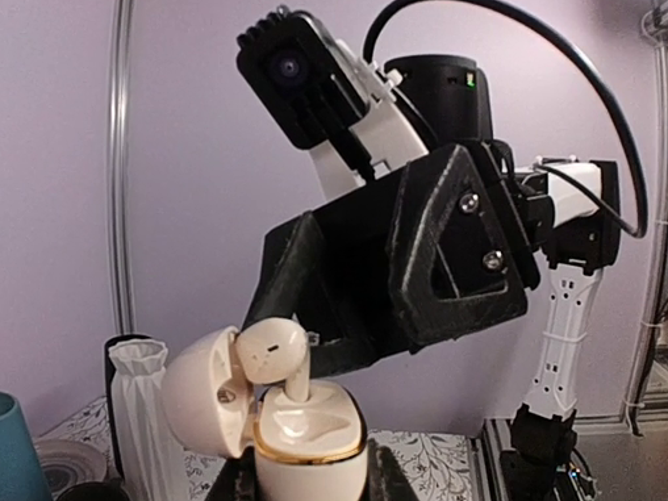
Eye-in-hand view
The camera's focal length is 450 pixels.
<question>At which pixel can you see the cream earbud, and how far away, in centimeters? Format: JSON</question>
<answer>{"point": [276, 358], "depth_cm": 7.9}</answer>
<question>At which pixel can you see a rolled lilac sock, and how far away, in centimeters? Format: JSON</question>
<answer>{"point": null, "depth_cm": null}</answer>
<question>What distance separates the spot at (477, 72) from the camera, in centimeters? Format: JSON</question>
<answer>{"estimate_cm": 23.5}</answer>
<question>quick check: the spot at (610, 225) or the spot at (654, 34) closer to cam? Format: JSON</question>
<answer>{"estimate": "spot at (610, 225)"}</answer>
